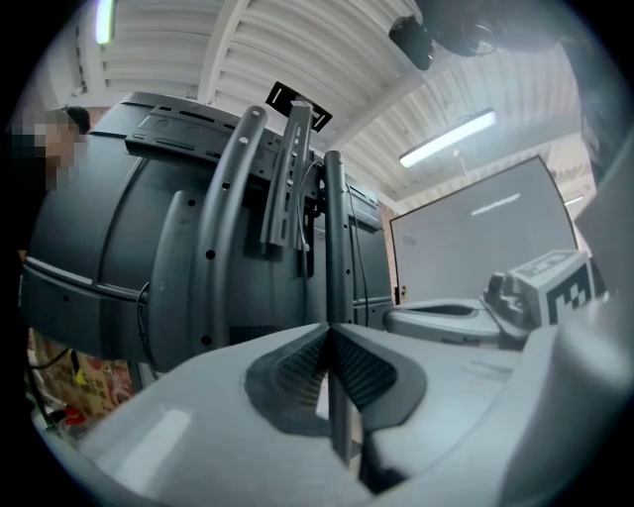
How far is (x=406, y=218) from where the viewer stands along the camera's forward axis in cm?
110.9

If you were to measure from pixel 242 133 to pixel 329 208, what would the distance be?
0.213 metres

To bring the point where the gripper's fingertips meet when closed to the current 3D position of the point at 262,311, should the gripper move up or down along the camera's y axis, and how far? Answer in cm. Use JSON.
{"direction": "down", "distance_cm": 5.3}

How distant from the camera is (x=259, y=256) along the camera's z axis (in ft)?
0.875

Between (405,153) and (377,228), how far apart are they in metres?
1.563

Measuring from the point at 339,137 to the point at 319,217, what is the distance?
1.606m

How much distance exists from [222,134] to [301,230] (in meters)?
0.252

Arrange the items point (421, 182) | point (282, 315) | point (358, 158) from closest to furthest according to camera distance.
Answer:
point (282, 315) → point (358, 158) → point (421, 182)

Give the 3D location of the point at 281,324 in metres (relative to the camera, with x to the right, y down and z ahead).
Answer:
(-0.076, 0.137, 0.261)

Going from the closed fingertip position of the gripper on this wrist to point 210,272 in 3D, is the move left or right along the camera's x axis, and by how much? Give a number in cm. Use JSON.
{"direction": "left", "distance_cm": 13.5}

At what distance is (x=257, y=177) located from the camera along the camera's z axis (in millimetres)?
250

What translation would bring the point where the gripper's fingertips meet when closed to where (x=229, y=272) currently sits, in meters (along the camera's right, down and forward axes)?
(-0.121, -0.028, 0.054)

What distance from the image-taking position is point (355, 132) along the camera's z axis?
1.311 metres

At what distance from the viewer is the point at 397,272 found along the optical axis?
1.126 metres

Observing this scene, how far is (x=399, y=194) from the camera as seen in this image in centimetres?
266.7

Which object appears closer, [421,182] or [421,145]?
[421,145]

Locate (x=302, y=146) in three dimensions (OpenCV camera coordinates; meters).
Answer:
(-0.050, -0.271, 0.333)

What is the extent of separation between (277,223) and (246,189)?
0.328ft

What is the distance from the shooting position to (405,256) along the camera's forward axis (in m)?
1.083

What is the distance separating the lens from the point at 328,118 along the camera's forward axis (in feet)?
1.618

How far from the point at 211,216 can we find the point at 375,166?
2490 millimetres

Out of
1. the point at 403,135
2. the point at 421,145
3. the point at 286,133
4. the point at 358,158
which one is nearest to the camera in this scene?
the point at 286,133

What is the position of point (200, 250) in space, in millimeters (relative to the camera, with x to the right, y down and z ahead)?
(-141, -2, 146)

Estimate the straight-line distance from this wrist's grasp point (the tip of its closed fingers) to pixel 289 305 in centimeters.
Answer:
19.2

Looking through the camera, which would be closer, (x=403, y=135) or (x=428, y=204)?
(x=428, y=204)

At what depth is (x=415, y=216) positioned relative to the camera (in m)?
1.042

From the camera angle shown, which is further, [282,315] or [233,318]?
[282,315]
